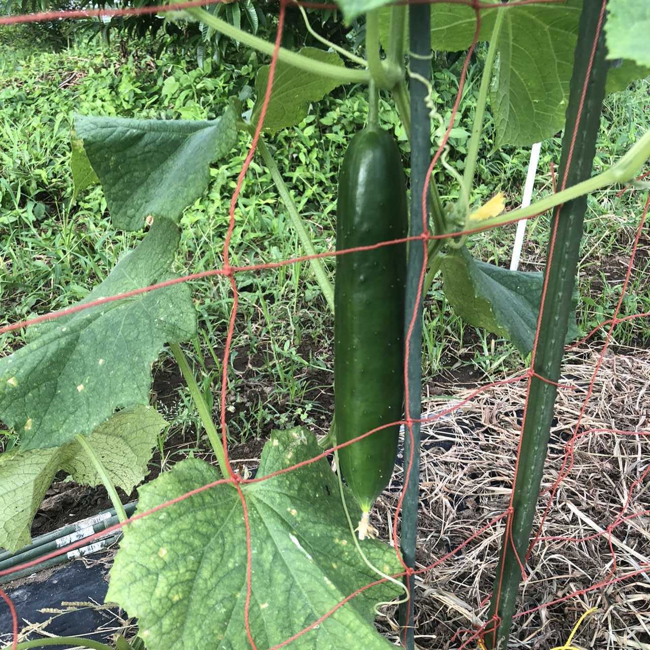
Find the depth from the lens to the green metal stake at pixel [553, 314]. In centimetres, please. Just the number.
58.1
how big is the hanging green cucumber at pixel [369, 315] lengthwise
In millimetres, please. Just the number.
242
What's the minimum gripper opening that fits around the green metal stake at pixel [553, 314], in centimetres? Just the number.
1.4
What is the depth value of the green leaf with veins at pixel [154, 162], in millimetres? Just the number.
626
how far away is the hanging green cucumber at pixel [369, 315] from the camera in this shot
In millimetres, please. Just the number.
556
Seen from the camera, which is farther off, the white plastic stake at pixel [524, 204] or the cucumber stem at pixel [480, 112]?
white plastic stake
